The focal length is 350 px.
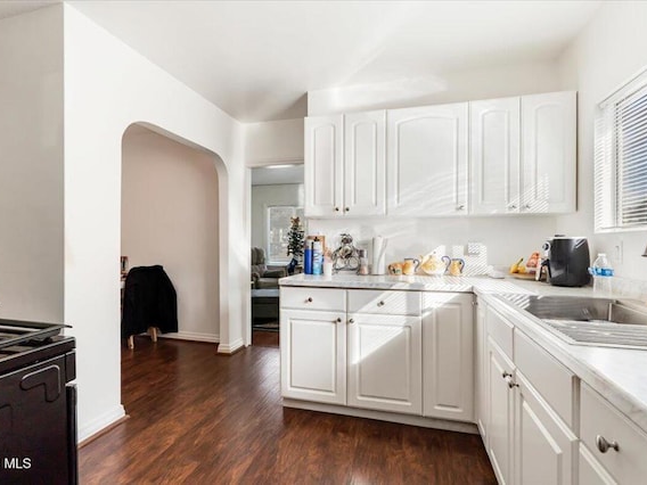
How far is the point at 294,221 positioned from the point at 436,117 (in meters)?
5.62

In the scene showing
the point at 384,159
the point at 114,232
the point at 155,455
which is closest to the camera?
the point at 155,455

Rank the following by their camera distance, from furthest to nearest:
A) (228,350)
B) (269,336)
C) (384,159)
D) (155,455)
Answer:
1. (269,336)
2. (228,350)
3. (384,159)
4. (155,455)

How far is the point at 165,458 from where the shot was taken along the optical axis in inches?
75.0

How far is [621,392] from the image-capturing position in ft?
2.21

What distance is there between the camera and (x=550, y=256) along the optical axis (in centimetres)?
218

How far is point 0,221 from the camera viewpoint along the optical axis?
6.78 ft

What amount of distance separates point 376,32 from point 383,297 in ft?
5.68

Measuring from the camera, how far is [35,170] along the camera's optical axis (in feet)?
6.58

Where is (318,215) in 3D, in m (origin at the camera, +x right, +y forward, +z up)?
(-0.04, 2.88, 0.22)

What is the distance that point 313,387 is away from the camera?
7.90 feet

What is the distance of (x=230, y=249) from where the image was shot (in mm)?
3767

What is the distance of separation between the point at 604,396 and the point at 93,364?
247 centimetres

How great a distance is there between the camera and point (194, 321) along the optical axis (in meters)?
4.22

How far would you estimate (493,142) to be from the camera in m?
2.52

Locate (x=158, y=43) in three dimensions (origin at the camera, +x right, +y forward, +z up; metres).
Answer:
(-1.13, 2.40, 1.37)

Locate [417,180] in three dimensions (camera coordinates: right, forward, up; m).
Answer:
(0.70, 2.65, 0.46)

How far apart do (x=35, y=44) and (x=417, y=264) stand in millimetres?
2904

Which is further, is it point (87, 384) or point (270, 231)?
point (270, 231)

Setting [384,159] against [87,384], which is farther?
[384,159]

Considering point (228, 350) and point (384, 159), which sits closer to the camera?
point (384, 159)

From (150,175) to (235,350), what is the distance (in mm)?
2396

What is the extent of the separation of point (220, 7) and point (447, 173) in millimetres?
1823
